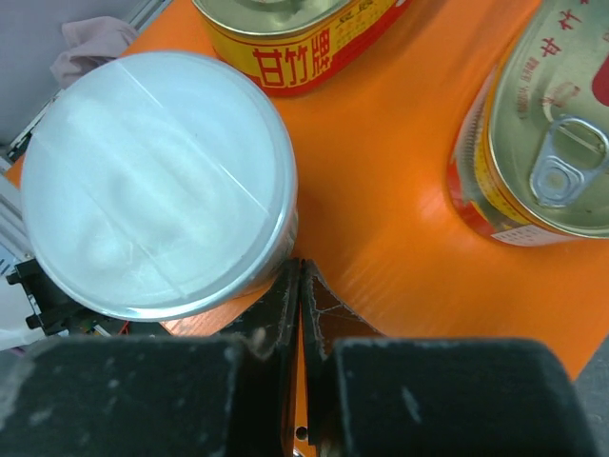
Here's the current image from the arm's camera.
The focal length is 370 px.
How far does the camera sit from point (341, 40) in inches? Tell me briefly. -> From the lens, point (341, 40) is about 5.6 inches away.
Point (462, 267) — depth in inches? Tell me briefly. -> Seen from the camera, point (462, 267) lies at a depth of 5.9 inches.
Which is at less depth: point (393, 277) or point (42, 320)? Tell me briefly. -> Looking at point (393, 277) and point (42, 320), the camera sits closer to point (393, 277).
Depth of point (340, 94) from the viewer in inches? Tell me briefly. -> The z-distance from the camera to point (340, 94) is 6.4 inches.
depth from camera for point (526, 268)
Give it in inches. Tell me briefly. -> In camera coordinates, point (526, 268) has a depth of 5.9 inches.
